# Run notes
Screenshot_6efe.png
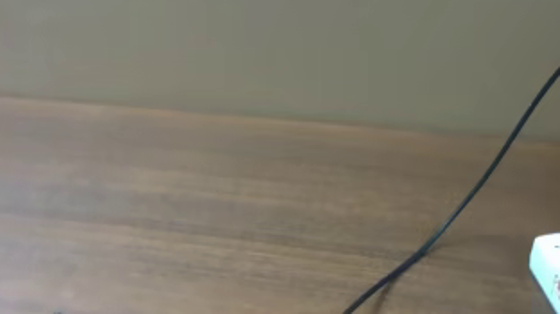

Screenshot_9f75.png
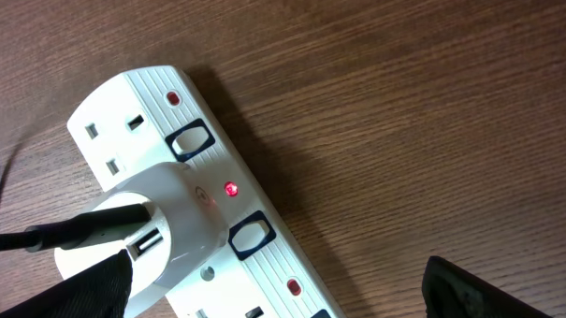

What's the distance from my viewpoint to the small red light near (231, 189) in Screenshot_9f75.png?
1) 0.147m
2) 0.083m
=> 1
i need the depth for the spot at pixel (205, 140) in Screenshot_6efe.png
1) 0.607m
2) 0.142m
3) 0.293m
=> 1
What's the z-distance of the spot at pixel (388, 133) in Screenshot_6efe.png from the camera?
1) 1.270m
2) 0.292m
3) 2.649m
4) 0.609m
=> 4
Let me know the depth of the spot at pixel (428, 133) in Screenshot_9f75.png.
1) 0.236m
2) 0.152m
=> 2
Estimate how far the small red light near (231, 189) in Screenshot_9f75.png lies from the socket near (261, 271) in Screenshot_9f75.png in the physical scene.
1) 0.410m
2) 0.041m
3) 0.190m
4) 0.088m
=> 2
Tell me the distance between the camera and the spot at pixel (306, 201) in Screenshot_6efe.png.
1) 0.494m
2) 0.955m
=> 1
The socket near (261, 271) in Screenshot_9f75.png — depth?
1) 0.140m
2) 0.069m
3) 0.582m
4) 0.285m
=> 1
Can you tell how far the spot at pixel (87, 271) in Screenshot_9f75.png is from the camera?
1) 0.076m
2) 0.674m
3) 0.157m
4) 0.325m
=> 1
